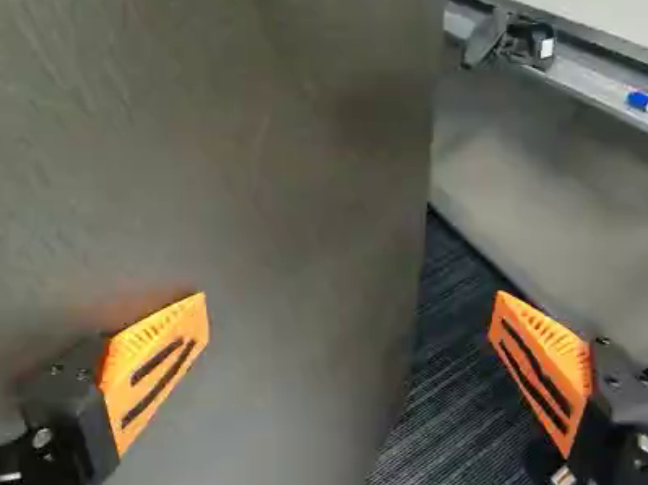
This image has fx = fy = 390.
Distance of the spot at [533, 338] from the lens, in m?
Answer:
0.144 m
For this image, determine the depth of the spot at [434, 260]. Use m.
Answer:
1.198 m
How much distance separates the camera from the spot at [520, 347], in m?
Answer:
0.155 m
How far away from the viewer does the spot at [150, 403] sit, in m?
Answer:
0.153 m
Next: the spot at [432, 372] or the spot at [449, 480], which is closer to the camera?
Answer:
the spot at [449, 480]
